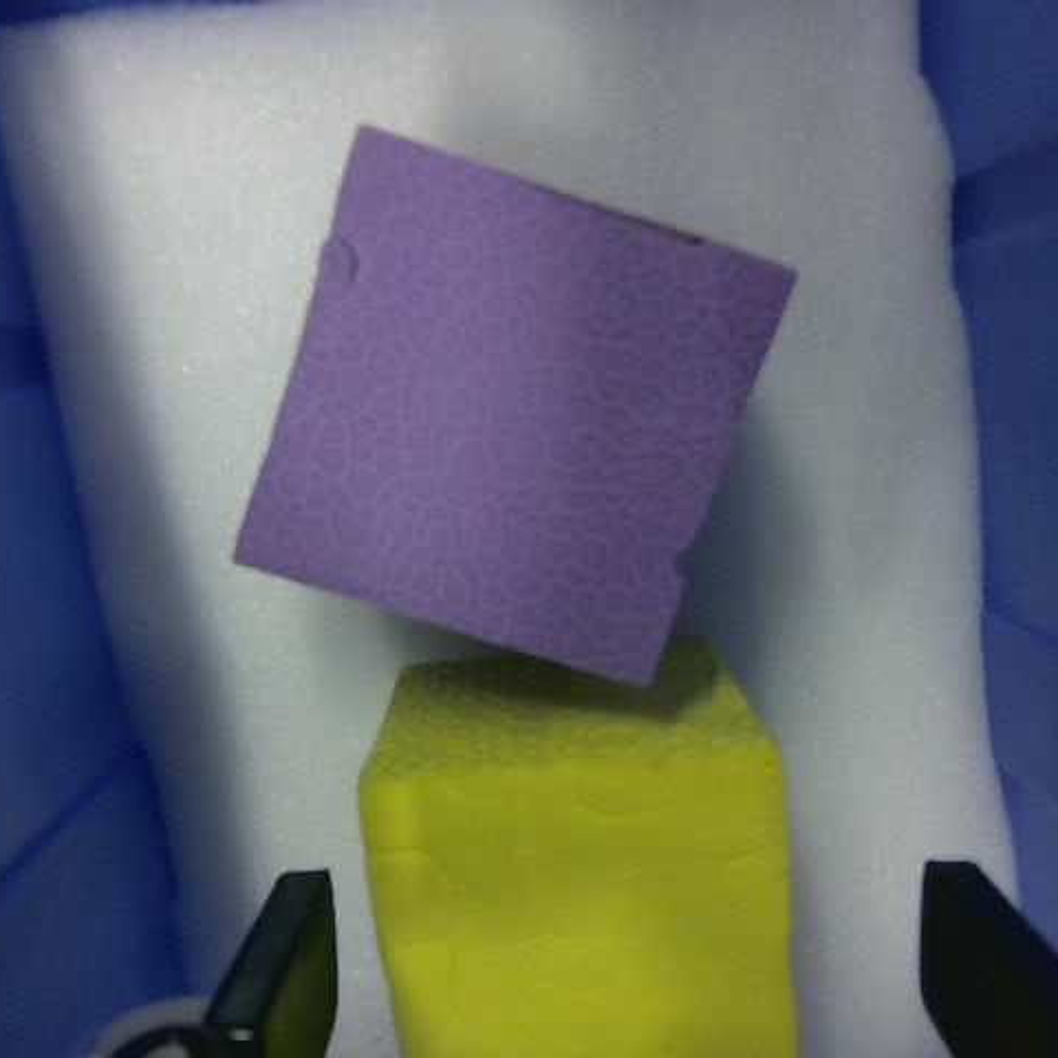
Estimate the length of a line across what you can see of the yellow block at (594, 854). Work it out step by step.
Real size ≈ 6.2 cm
Endpoints: (366, 862), (787, 849)
Size in pixels = √((787 − 366)² + (862 − 849)²) = 421 px
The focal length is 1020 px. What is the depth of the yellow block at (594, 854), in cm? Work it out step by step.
Depth = focal length × real size ÷ size in pixels = 1020 × 6.2 ÷ 421 = 15.0 cm
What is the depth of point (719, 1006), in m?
0.15
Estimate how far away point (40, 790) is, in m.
0.17
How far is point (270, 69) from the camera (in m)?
0.19
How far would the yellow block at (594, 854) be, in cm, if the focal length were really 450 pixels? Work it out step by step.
Depth = focal length × real size ÷ size in pixels = 450 × 6.2 ÷ 421 = 6.6 cm
